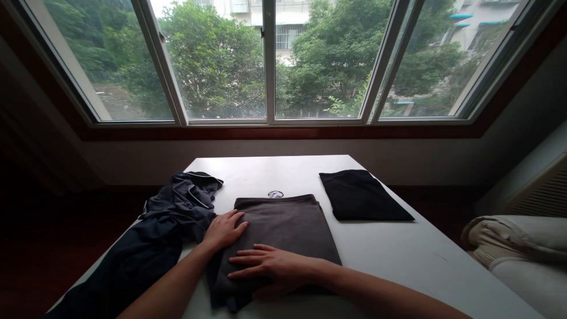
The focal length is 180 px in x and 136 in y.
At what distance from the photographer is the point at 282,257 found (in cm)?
35.2

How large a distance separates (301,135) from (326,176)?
34.15 inches

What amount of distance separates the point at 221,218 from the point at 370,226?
0.438m

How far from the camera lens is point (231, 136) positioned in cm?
149.1

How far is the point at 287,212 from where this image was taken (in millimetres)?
556

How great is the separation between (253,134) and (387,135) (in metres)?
1.175

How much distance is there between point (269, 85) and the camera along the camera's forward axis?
129.8 cm

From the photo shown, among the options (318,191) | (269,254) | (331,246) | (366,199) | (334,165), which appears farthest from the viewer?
(334,165)

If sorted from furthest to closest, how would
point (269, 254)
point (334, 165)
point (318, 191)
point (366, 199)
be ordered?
point (334, 165) > point (318, 191) > point (366, 199) > point (269, 254)

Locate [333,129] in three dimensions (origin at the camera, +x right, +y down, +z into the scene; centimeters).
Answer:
(40.4, -31.6, 154.8)

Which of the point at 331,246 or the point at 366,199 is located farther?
the point at 366,199

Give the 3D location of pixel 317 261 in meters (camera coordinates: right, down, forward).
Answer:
(0.068, 0.268, 0.342)

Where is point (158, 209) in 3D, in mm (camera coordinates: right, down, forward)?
(-408, 214, 536)

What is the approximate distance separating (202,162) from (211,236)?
0.716m

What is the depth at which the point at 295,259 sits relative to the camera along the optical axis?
345 mm

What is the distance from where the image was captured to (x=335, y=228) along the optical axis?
518mm

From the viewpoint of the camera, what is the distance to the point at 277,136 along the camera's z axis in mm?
1560

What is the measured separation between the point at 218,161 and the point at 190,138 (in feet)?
2.249

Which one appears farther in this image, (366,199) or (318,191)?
(318,191)

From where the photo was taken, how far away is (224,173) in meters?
0.859

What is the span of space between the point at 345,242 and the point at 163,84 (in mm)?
1567

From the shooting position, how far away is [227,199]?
25.65 inches
